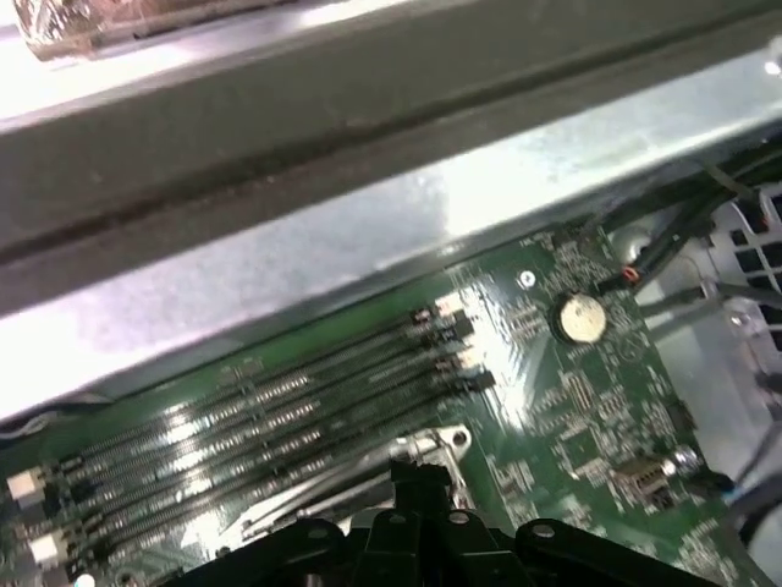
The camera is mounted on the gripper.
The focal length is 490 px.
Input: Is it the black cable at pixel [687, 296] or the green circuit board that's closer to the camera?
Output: The green circuit board
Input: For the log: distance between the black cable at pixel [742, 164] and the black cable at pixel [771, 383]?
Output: 10.7 centimetres
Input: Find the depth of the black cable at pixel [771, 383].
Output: 23.1 centimetres
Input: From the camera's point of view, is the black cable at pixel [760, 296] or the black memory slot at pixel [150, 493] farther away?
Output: The black cable
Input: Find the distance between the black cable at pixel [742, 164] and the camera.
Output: 20.6 centimetres
